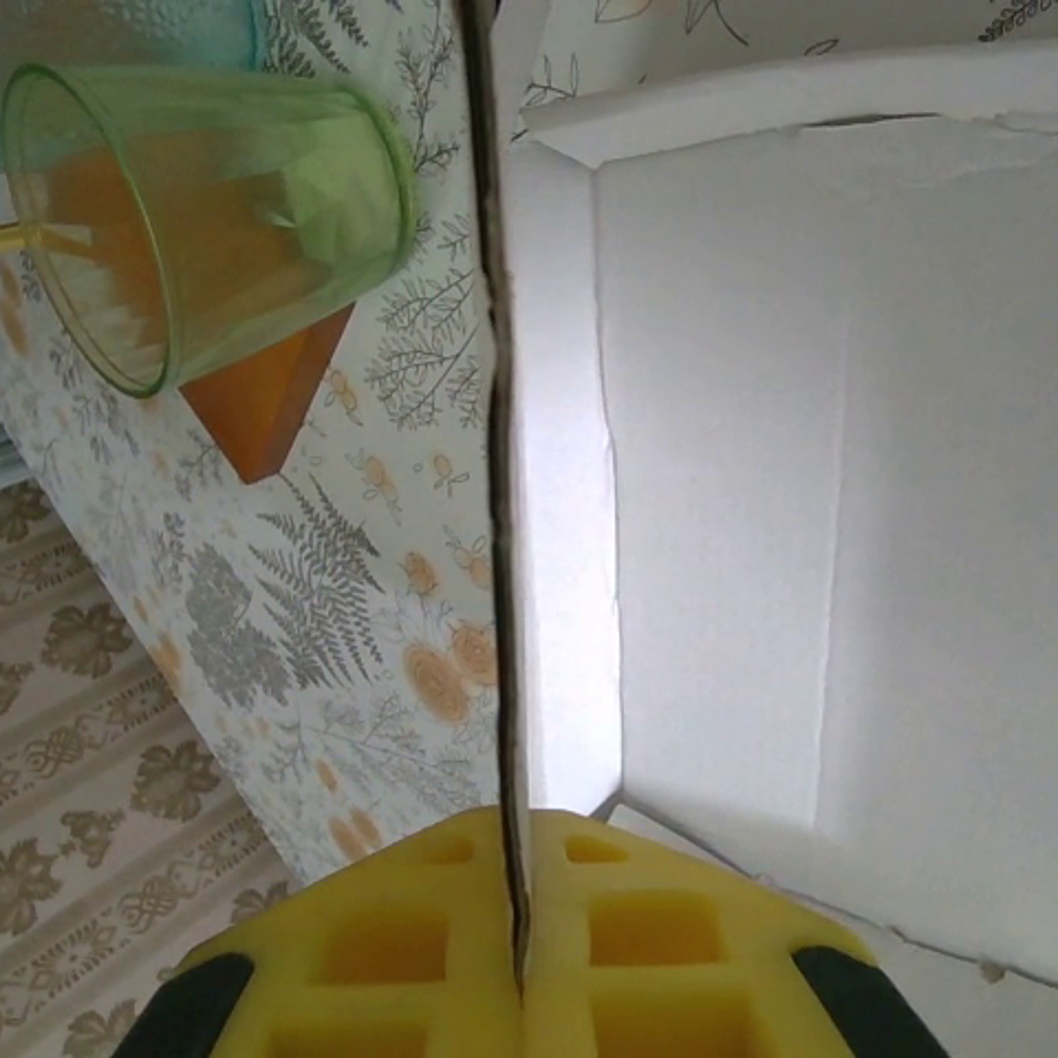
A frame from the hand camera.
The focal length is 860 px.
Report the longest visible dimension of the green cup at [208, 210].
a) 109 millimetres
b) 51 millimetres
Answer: a
